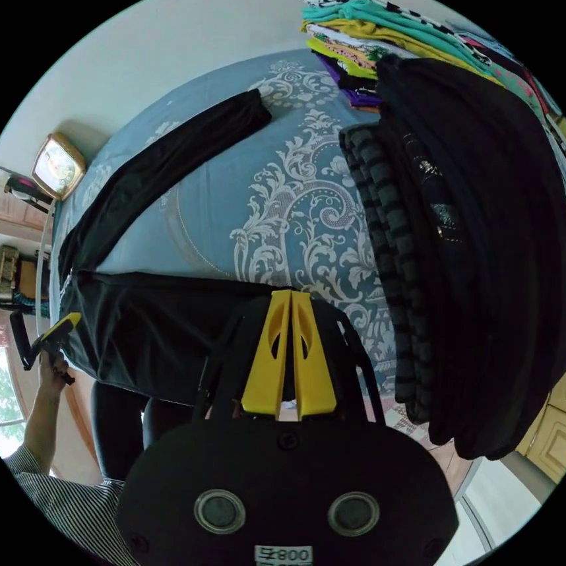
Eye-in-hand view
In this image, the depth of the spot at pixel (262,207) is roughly 9.0in.
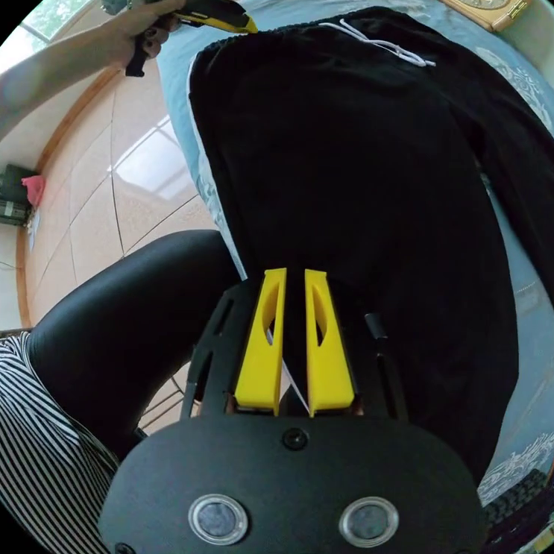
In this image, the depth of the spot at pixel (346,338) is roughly 3.0in.
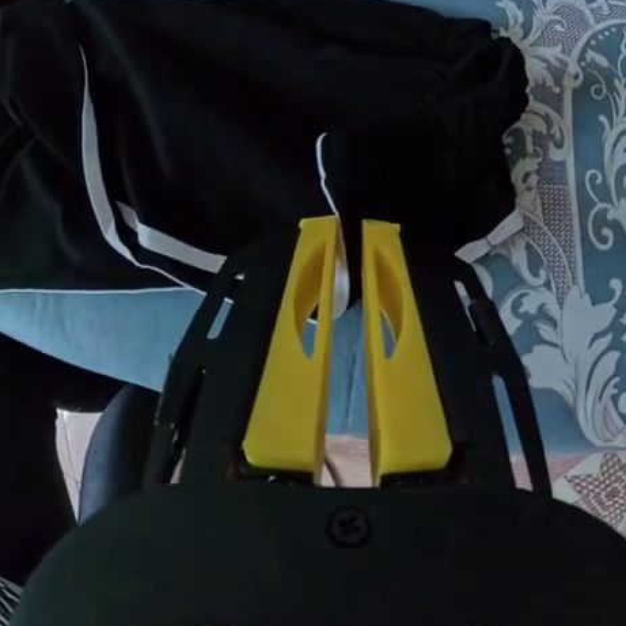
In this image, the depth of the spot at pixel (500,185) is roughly 6.3in.
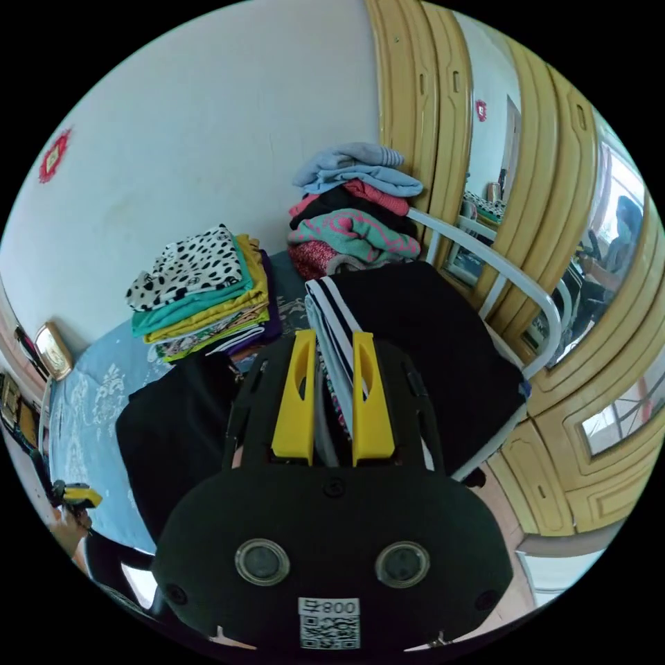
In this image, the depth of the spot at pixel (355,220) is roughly 22.8in.
